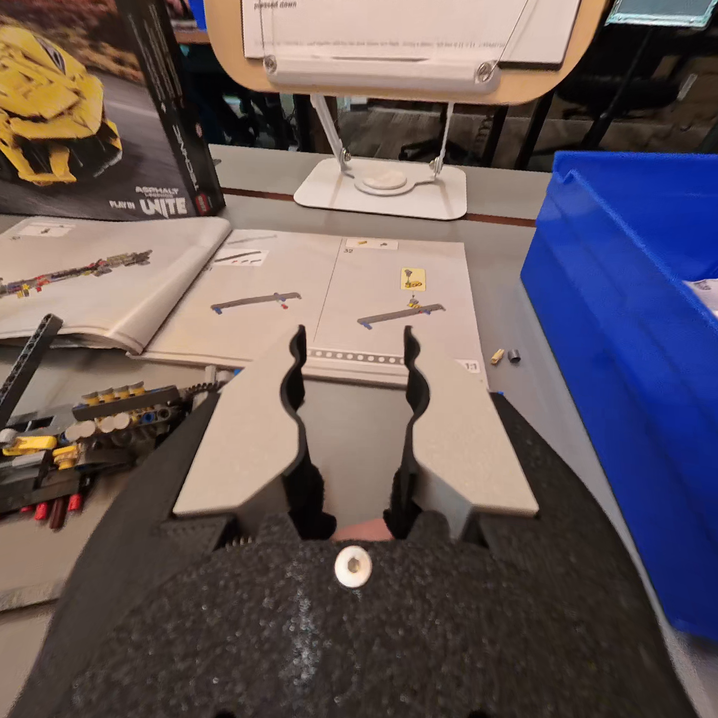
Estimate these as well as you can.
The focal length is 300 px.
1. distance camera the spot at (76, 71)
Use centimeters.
Around 25.8 cm.
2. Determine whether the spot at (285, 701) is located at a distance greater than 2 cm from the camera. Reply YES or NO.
YES
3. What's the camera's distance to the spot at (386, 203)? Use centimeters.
Close to 38.6 cm.
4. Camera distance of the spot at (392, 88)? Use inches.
10.6 in, roughly.
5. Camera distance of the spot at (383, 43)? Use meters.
It's roughly 0.260 m from the lens.
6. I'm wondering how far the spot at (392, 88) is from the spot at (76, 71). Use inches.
They're about 10.7 in apart.
